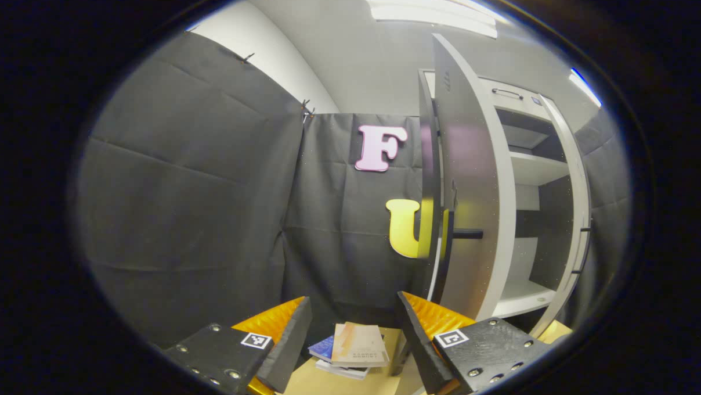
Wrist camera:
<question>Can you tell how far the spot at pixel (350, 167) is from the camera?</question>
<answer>The camera is 1033 mm from the spot at pixel (350, 167).</answer>
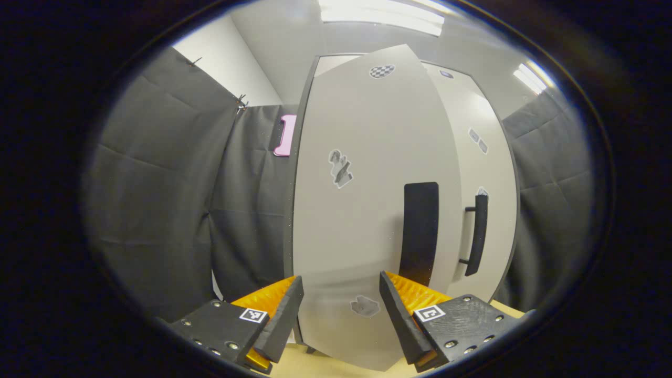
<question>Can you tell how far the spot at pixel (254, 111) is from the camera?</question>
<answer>The camera is 1009 mm from the spot at pixel (254, 111).</answer>
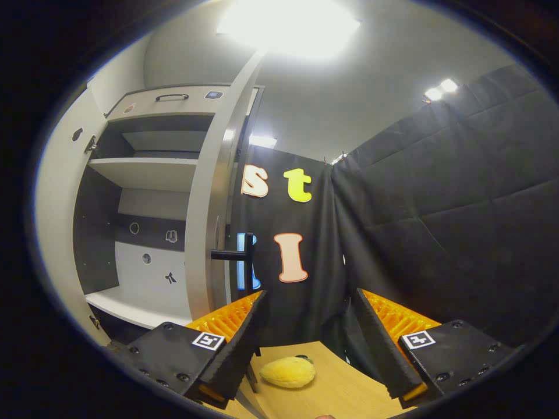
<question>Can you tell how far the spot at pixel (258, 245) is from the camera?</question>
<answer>The camera is 905 mm from the spot at pixel (258, 245).</answer>
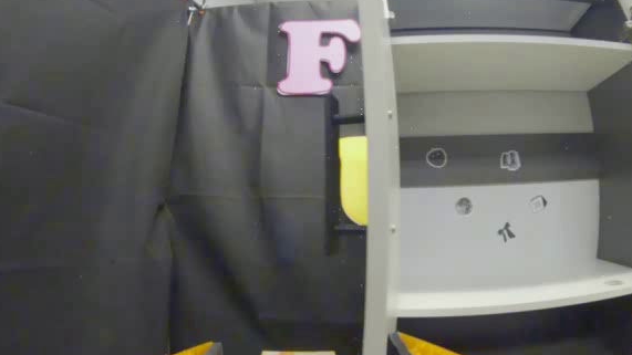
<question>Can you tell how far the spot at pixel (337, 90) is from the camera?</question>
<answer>The camera is 1144 mm from the spot at pixel (337, 90).</answer>
